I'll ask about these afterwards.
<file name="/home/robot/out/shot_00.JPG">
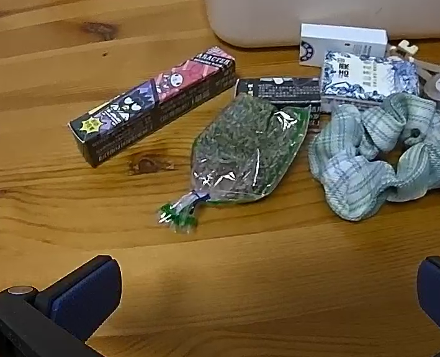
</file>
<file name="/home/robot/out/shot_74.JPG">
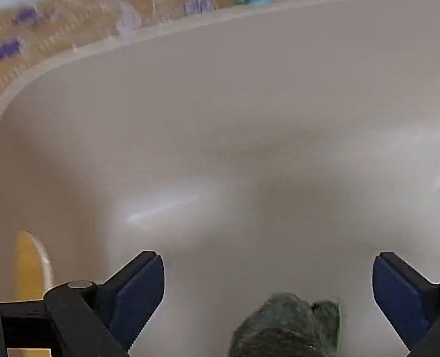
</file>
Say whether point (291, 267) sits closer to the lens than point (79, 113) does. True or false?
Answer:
False
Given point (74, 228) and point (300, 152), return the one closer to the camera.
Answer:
Point (74, 228)
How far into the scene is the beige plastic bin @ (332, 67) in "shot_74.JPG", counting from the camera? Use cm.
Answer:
Around 23.3 cm
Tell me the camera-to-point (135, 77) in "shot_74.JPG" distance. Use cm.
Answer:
Around 20.7 cm
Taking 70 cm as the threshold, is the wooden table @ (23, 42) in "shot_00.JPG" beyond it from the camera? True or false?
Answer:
False
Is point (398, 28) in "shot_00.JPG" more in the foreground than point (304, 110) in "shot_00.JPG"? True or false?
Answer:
False
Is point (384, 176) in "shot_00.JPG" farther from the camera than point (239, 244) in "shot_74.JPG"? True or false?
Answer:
False
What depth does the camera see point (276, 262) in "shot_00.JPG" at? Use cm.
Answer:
Around 22.4 cm
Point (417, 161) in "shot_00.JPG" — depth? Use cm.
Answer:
Around 20.9 cm
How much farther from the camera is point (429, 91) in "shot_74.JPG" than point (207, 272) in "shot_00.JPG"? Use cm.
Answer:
4.1 cm
